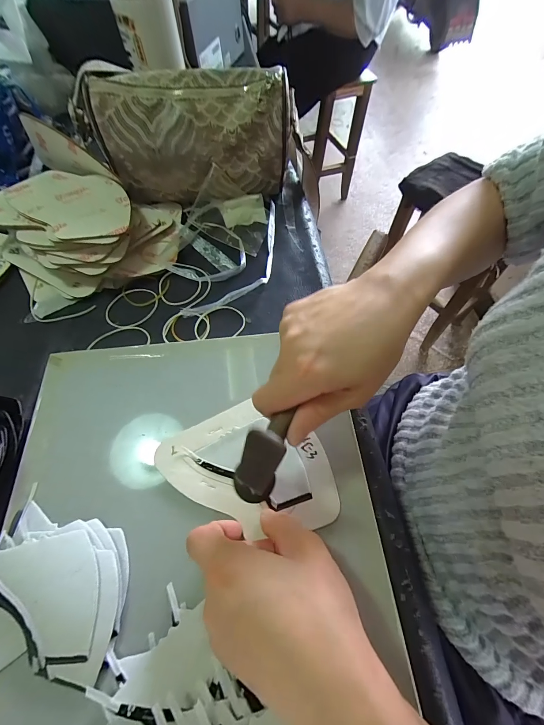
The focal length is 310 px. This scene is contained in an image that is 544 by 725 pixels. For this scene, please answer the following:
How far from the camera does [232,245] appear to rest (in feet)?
1.336

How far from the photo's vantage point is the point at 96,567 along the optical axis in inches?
8.64

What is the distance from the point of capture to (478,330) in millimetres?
204

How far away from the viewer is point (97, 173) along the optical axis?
39.3 centimetres

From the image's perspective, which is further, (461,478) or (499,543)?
(461,478)

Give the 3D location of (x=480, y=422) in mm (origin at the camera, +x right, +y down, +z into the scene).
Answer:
(128, 37, 192)

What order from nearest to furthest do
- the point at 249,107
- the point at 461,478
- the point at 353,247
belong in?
the point at 461,478 < the point at 249,107 < the point at 353,247

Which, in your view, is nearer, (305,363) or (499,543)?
(305,363)

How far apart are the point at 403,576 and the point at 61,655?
0.238 m

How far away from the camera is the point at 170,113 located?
35.2 cm

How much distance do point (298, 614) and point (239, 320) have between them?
0.273m

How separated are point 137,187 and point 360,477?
1.447 feet

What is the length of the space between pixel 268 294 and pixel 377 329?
20.6 cm

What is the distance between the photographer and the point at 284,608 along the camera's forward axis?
0.156 meters

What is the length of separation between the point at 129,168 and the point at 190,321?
0.212 m

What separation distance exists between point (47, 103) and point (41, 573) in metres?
0.706

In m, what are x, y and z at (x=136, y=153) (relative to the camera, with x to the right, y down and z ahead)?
(-0.161, -0.248, 0.372)

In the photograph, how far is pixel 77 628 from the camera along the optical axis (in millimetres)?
204

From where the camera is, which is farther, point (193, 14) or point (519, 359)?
point (193, 14)

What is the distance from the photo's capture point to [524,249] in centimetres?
25.8

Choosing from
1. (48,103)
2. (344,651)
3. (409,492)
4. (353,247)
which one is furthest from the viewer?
(353,247)

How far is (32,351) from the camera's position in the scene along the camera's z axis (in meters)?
0.340

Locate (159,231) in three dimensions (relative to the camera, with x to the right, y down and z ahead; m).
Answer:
(-0.144, -0.167, 0.401)
